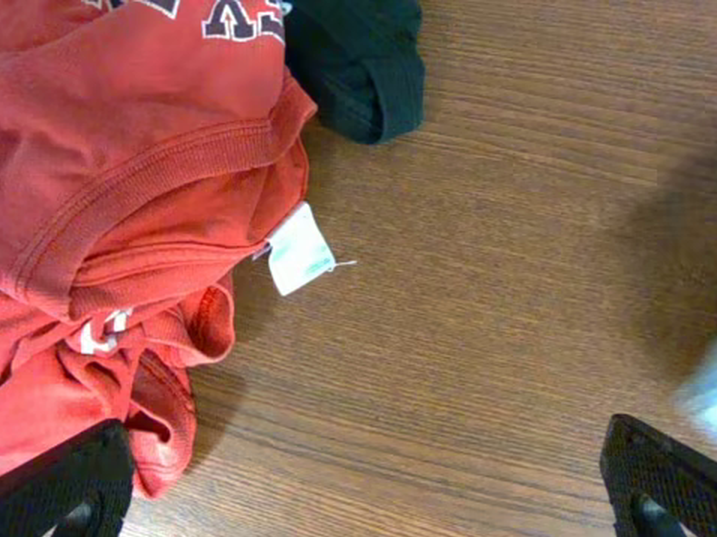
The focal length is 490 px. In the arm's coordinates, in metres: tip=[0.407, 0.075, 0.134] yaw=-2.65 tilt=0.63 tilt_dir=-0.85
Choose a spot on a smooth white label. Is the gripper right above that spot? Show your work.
Smooth white label: at (297, 249)
Where the gripper would land: (415, 388)
Gap right in the picture ≈ -0.058 m
Gap up in the picture ≈ 0.067 m
Picture right, in the arm's axes = (cos(yaw), sin(yaw)) = (cos(-2.65), sin(-2.65)) = (-0.882, -0.472)
Picture up, in the arm's axes = (-sin(yaw), cos(yaw)) = (0.472, -0.882)
Move = gap right × picture right + gap up × picture up = -0.058 × (-0.882, -0.472) + 0.067 × (0.472, -0.882) = (0.083, -0.032) m
New position = tip + move = (0.407, 0.075) + (0.083, -0.032) = (0.490, 0.043) m
Length of the move = √(0.083² + (-0.032)²) = 0.089 m
Lined up (within 0.02 m)? 0.089 ≥ 0.02, so no
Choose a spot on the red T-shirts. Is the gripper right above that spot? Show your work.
Red T-shirts: at (86, 165)
Where the gripper would land: (415, 388)
Gap right in the picture ≈ -0.123 m
Gap up in the picture ≈ 0.088 m
Picture right, in the arm's axes = (cos(yaw), sin(yaw)) = (cos(-2.65), sin(-2.65)) = (-0.882, -0.472)
Picture up, in the arm's axes = (-sin(yaw), cos(yaw)) = (0.472, -0.882)
Move = gap right × picture right + gap up × picture up = -0.123 × (-0.882, -0.472) + 0.088 × (0.472, -0.882) = (0.150, -0.020) m
New position = tip + move = (0.407, 0.075) + (0.150, -0.020) = (0.557, 0.055) m
Length of the move = √(0.150² + (-0.020)²) = 0.151 m
Lined up (within 0.02 m)? 0.151 ≥ 0.02, so no
